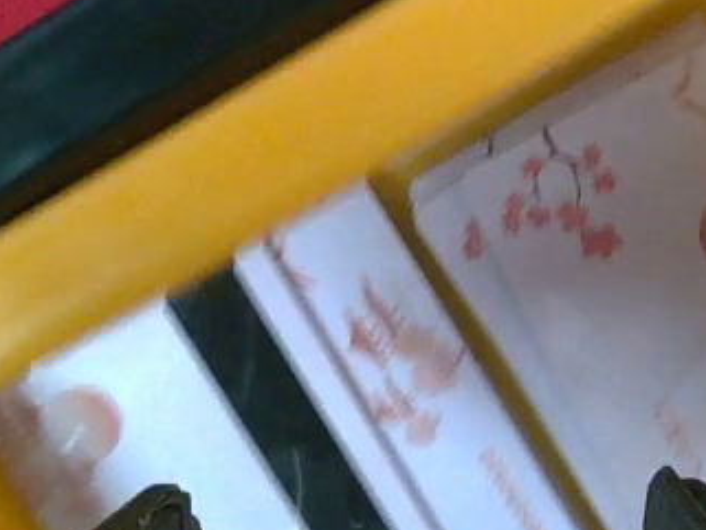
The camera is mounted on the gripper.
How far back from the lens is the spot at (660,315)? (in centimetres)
13.4
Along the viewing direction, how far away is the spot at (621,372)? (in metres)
0.137
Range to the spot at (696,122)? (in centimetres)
12.8
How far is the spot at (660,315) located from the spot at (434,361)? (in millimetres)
37
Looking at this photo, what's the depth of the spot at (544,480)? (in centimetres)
14.2
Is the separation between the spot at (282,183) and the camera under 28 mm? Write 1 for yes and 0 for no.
0
